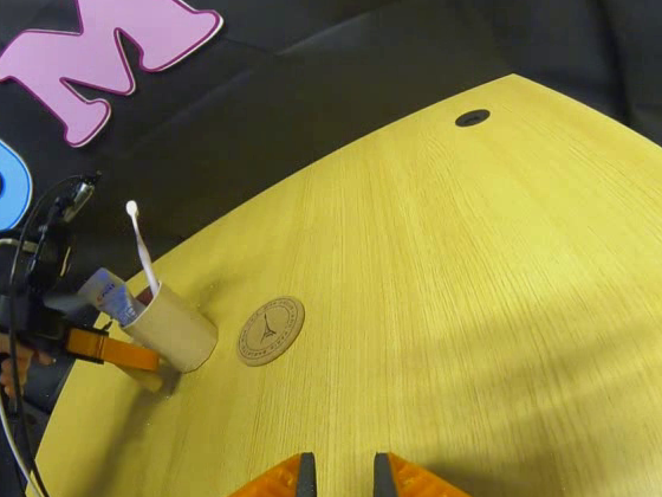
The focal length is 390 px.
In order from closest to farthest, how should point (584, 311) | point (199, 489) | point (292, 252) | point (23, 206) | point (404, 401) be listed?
point (584, 311) → point (404, 401) → point (199, 489) → point (292, 252) → point (23, 206)

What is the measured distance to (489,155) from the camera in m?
0.394

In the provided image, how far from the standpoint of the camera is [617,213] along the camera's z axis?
23.2cm

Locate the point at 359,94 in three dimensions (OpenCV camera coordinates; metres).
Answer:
(0.049, -0.296, 0.592)

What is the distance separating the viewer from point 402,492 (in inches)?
4.13

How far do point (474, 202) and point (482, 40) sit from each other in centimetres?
41.0

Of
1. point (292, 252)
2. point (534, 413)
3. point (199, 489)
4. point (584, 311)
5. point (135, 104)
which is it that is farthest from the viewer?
point (135, 104)

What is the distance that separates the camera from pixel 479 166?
15.37 inches

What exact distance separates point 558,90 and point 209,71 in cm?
57.5

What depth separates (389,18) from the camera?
494 mm

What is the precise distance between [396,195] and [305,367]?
0.247 m

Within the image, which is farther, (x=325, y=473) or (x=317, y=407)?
(x=317, y=407)

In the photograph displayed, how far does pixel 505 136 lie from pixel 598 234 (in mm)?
223

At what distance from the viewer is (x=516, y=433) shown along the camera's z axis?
0.168 metres

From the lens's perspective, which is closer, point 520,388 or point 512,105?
point 520,388

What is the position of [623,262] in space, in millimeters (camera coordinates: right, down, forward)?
(198, 3, 202)

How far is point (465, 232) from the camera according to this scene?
0.325 metres

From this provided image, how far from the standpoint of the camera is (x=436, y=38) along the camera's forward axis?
52.0 centimetres

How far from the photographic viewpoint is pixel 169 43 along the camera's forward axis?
47.9 centimetres

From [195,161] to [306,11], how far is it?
1.167ft

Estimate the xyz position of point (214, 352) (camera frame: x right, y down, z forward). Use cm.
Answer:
(-13.6, 13.4, 41.3)

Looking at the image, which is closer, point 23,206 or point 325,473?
point 325,473

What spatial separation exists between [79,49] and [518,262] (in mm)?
695
